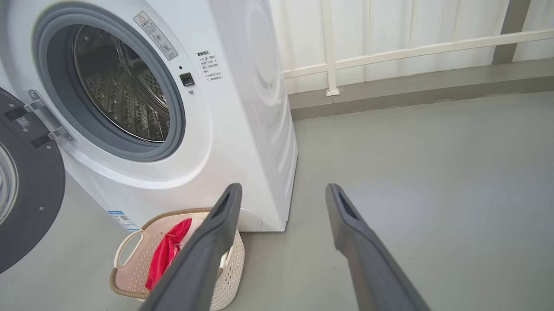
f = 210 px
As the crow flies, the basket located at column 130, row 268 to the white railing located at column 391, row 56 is 147.0 centimetres.
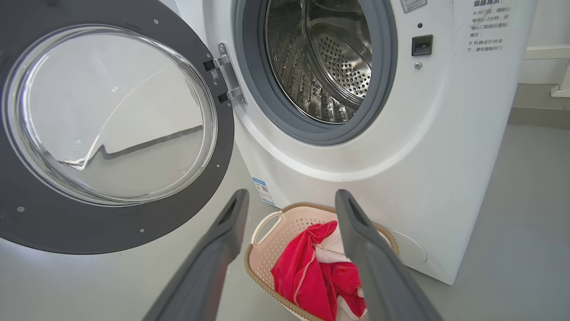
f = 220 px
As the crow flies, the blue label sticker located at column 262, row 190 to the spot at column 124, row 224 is 43.7 centimetres.
